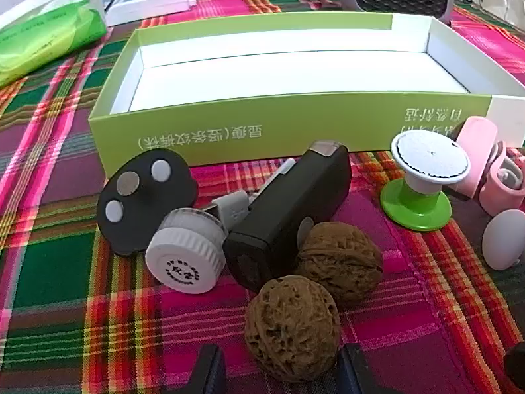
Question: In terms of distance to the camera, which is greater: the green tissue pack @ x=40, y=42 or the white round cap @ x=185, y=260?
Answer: the green tissue pack

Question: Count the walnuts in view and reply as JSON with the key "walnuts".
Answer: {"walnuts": 2}

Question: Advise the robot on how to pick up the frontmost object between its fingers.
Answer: Close the fingers evenly around the sides of the walnut, firmly enough that its rounded shell doesn't slip but not so hard that it cracks.

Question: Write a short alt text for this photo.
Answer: Two walnuts and several small household items sit on a plaid cloth in front of an open, shallow box.

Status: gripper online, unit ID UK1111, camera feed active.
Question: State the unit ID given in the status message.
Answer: UK1111

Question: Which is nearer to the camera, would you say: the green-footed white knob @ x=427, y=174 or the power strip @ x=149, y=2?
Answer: the green-footed white knob

